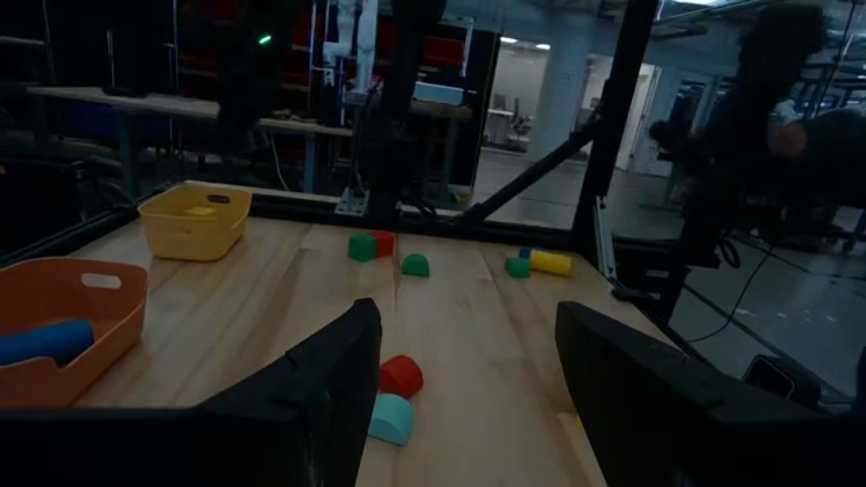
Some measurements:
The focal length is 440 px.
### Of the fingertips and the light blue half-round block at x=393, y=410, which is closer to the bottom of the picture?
the light blue half-round block at x=393, y=410

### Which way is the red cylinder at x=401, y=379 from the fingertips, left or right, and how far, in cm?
left: 4.0 cm

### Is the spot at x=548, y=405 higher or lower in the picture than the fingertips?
lower

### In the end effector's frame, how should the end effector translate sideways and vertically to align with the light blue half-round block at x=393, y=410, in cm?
left: 4.3 cm; down: 16.6 cm

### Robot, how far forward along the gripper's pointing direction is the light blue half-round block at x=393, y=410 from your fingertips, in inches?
6.5 in

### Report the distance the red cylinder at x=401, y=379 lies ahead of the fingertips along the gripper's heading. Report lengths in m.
0.205 m

